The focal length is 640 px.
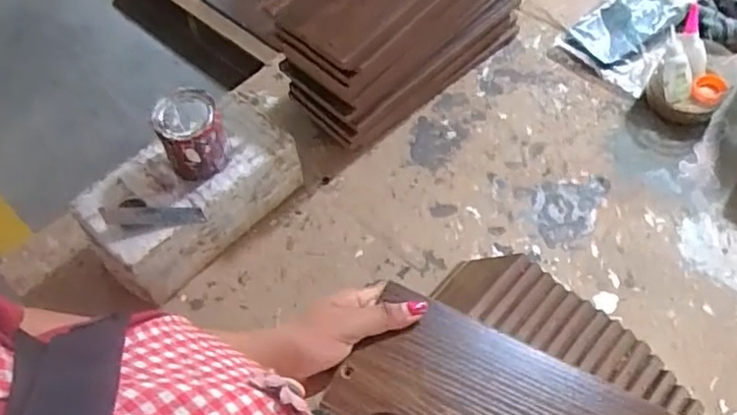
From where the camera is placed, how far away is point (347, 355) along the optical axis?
1.546 feet

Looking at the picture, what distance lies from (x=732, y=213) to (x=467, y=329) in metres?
0.465

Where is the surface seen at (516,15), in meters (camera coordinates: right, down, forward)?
(0.209, -0.271, 0.897)

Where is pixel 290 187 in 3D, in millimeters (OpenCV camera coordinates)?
(-94, -24, 767)

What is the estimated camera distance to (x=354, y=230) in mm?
754

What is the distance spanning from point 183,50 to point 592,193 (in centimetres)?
199.4

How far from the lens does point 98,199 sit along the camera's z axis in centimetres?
65.7

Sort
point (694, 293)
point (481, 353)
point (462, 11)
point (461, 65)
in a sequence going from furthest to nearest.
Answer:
point (461, 65) → point (462, 11) → point (694, 293) → point (481, 353)

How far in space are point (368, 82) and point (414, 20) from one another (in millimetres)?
81

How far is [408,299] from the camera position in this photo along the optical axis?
50.5 centimetres

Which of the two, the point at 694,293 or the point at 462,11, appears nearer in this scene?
the point at 694,293

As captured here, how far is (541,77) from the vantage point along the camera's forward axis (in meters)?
0.879

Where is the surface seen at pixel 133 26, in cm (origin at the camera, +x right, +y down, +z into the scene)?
(-91.2, -70.2, 246.5)

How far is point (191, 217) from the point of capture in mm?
655

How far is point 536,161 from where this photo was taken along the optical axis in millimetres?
808

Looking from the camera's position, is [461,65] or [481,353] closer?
[481,353]

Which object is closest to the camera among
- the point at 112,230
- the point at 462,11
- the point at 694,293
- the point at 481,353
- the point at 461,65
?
the point at 481,353

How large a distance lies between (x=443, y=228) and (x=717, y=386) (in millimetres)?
328

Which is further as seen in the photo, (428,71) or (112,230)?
(428,71)

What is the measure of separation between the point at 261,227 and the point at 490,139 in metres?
0.313

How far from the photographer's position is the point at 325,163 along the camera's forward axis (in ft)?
2.626

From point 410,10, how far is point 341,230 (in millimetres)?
260

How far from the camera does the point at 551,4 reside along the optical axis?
970 mm
